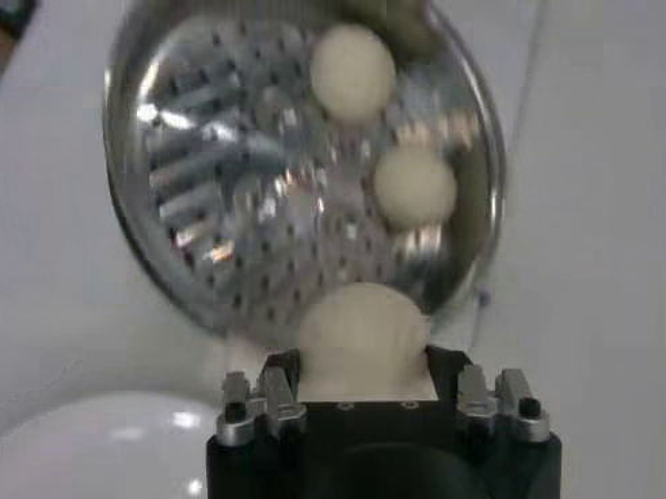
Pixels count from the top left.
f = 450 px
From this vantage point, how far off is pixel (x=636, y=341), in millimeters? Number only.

478

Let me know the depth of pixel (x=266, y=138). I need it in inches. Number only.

14.3

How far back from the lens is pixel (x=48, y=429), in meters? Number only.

0.393

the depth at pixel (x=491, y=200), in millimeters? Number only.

365

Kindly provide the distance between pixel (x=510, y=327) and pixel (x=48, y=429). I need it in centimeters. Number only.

50.1

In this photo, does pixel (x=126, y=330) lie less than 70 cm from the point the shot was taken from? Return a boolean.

true

